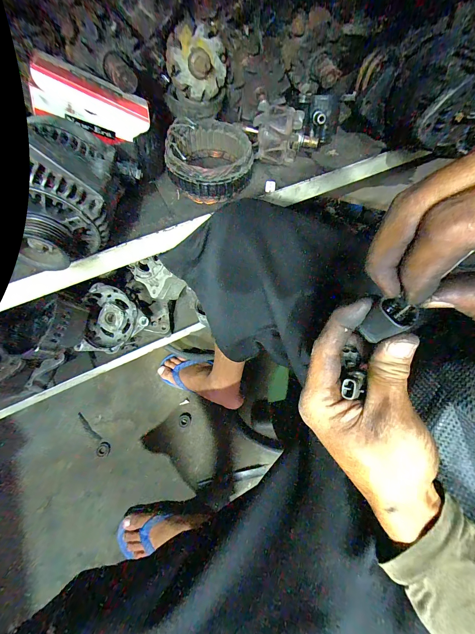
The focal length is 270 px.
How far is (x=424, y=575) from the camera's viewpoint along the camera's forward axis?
0.17m

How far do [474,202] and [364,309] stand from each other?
0.269 feet

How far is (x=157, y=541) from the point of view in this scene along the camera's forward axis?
21.09 inches

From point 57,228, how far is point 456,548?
426 millimetres

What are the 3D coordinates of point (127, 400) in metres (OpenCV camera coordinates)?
(-0.300, 0.226, 0.725)

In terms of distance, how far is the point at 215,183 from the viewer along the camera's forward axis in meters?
0.38

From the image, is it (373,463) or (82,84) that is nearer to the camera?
(373,463)

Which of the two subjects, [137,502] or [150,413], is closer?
[137,502]

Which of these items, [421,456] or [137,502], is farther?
[137,502]

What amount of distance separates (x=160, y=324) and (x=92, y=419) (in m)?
0.33

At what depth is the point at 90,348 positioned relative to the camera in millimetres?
572

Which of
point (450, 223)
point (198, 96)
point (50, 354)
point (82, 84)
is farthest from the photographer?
point (50, 354)

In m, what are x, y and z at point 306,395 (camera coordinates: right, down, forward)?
(0.050, 0.056, 0.191)

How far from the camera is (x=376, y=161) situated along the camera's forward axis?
1.508 feet

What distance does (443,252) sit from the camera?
0.11 m

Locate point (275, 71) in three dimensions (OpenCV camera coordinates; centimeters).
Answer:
(6.4, -41.2, 44.7)

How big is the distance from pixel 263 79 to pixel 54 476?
94.3 centimetres

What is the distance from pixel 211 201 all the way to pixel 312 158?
0.20 meters

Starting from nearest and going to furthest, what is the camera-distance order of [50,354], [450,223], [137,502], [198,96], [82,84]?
[450,223], [82,84], [198,96], [50,354], [137,502]

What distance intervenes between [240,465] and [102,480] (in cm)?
33.2

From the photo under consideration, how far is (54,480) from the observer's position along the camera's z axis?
63.4 centimetres

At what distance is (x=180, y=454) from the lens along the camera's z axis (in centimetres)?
67.1

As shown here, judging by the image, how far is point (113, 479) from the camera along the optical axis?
64.1cm
